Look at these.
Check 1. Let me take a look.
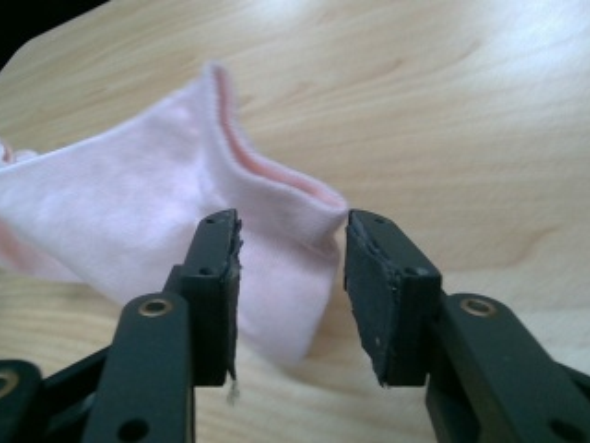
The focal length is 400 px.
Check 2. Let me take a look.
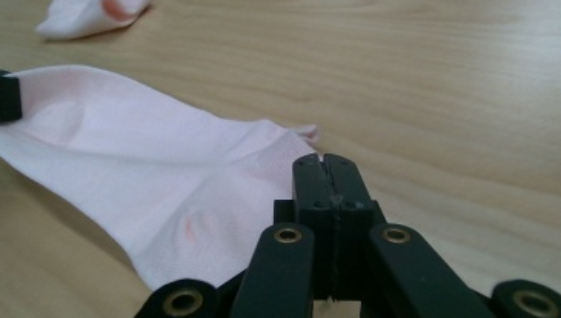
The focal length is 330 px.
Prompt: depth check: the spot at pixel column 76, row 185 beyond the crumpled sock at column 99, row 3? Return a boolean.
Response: false

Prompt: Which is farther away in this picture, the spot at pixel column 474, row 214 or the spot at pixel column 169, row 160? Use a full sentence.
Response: Of the spot at pixel column 474, row 214 and the spot at pixel column 169, row 160, the more distant from the viewpoint is the spot at pixel column 169, row 160.

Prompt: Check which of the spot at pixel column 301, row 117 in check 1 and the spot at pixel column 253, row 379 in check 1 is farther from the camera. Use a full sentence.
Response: Comparing how far the spot at pixel column 301, row 117 in check 1 and the spot at pixel column 253, row 379 in check 1 are from the camera, the farther is the spot at pixel column 301, row 117 in check 1.

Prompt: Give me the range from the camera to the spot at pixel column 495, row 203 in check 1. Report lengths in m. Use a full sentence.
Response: The scene depth at the spot at pixel column 495, row 203 in check 1 is 0.14 metres.

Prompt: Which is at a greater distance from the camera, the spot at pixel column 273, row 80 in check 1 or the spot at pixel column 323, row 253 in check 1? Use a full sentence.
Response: Of the pair the spot at pixel column 273, row 80 in check 1 and the spot at pixel column 323, row 253 in check 1, the one farther out is the spot at pixel column 273, row 80 in check 1.

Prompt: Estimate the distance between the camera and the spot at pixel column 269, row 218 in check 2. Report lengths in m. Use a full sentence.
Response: The spot at pixel column 269, row 218 in check 2 is at a depth of 0.12 metres.

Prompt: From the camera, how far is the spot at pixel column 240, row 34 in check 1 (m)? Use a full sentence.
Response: From the look of it, the spot at pixel column 240, row 34 in check 1 is 0.28 metres from the camera.

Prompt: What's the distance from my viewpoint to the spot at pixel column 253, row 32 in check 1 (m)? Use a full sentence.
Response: The estimated depth of the spot at pixel column 253, row 32 in check 1 from the camera is 0.27 metres.

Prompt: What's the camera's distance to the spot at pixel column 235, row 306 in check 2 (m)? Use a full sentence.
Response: Looking through the camera, the spot at pixel column 235, row 306 in check 2 is about 0.05 metres away.

